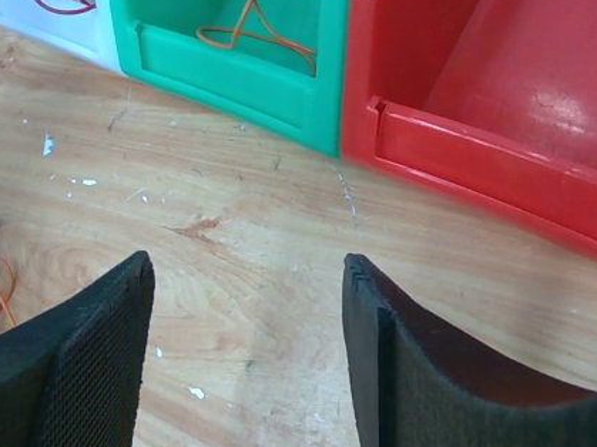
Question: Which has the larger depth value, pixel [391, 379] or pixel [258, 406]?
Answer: Pixel [258, 406]

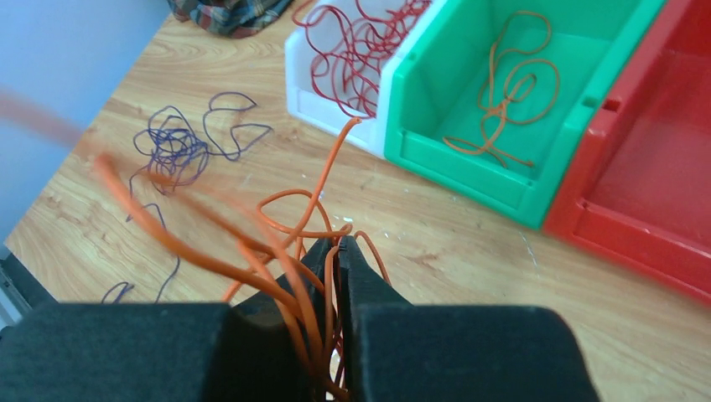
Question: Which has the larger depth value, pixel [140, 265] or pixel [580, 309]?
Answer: Pixel [140, 265]

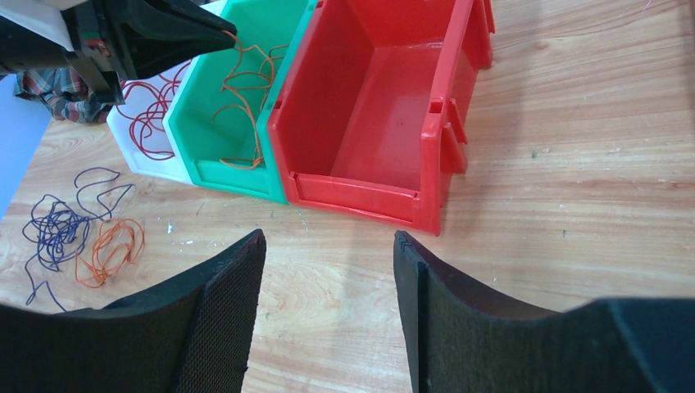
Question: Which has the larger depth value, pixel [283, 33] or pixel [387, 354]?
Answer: Pixel [283, 33]

